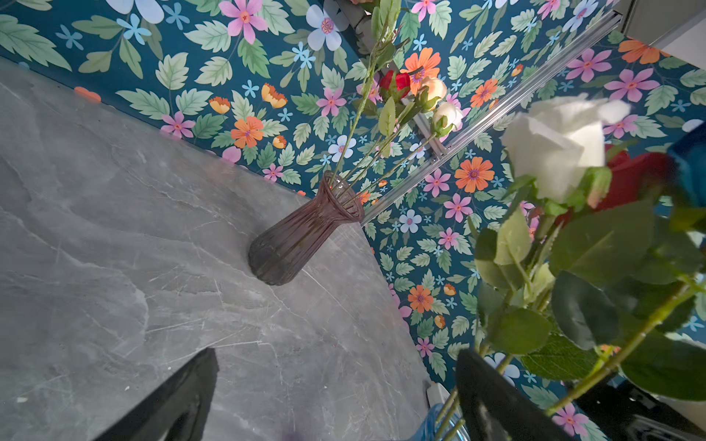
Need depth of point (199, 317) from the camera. 13.5 inches
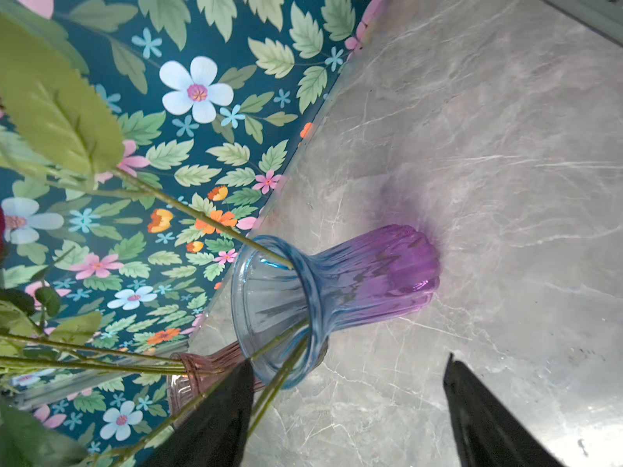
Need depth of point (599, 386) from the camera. 8.4 inches
